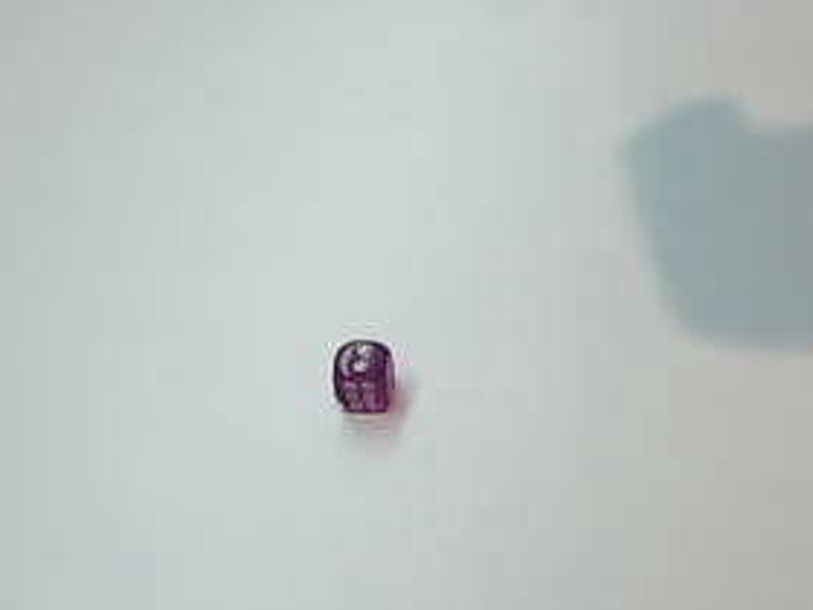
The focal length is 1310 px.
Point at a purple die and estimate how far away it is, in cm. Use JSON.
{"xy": [361, 376], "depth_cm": 28.2}
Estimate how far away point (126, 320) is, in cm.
32.3
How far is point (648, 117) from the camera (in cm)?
34.6
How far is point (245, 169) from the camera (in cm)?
35.8
